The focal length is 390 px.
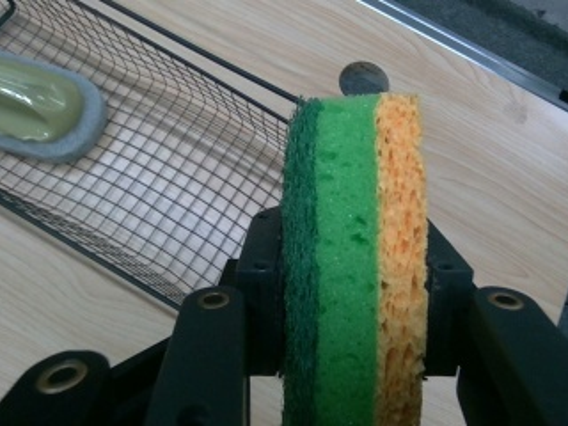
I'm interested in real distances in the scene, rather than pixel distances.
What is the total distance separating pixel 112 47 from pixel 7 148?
0.13 m

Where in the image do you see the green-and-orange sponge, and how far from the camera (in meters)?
(354, 240), 0.067 meters

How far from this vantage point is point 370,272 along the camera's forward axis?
6.6cm

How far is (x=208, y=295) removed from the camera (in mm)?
75

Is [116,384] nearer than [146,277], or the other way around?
[116,384]

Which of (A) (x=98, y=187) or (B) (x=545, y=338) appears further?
(A) (x=98, y=187)

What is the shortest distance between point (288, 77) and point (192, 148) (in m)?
0.11

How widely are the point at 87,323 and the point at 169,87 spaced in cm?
21.1

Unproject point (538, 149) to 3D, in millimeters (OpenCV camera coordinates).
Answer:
(248, -62, 361)

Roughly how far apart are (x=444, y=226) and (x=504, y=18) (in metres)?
1.19

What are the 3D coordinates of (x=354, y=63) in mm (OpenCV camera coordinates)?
(69, -148, 376)

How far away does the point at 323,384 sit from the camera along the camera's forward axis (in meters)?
0.07

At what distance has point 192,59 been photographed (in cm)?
36.6

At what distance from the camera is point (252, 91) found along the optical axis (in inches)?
14.14

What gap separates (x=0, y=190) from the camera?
31.0cm

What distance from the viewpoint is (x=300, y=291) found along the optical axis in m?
0.07

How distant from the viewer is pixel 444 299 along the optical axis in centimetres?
7.5

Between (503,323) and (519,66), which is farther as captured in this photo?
(519,66)
